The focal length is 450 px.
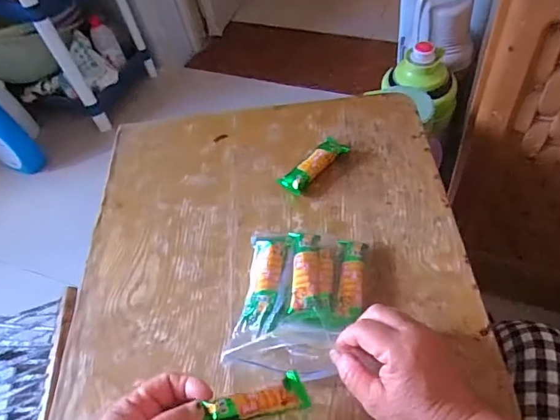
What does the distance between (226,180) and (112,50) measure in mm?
1061

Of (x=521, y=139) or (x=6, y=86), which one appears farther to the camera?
(x=6, y=86)

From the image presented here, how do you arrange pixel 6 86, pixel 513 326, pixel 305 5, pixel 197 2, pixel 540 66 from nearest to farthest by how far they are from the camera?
pixel 513 326, pixel 540 66, pixel 6 86, pixel 197 2, pixel 305 5

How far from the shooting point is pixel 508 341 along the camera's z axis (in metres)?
0.438

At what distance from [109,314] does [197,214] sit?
0.137 metres

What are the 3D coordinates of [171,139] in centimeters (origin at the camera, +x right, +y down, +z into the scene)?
(-14.0, -9.1, 60.0)

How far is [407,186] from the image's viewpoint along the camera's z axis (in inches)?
19.95

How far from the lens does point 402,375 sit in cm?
32.2

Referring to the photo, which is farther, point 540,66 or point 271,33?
point 271,33

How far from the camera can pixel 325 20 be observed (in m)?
1.827

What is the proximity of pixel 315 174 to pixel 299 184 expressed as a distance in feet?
0.077

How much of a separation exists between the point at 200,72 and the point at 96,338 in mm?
1318

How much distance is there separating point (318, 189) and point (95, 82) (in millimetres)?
1078

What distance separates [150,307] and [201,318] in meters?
0.054

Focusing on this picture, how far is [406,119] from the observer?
0.573m

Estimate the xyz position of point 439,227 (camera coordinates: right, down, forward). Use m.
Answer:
(0.168, 0.018, 0.468)

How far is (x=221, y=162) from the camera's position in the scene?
563 mm

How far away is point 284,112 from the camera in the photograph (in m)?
0.610

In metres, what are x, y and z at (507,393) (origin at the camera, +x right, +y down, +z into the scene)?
(0.189, 0.153, 0.365)

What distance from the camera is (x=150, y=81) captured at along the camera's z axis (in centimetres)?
153.4

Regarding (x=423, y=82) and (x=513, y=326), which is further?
(x=423, y=82)

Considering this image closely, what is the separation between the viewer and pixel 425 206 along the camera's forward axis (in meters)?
0.486

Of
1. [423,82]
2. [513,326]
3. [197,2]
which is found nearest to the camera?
[513,326]
